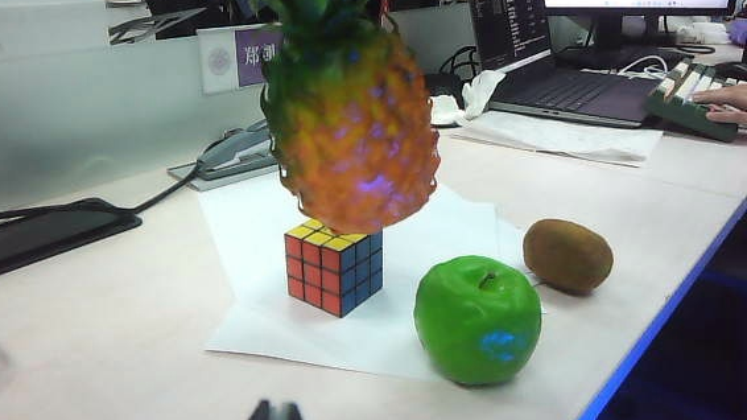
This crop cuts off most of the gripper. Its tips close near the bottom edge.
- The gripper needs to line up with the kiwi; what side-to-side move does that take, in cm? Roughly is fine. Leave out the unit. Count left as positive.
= -19
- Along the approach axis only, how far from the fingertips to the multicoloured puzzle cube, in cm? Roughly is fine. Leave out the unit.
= 29
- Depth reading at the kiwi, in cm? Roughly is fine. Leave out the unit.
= 48
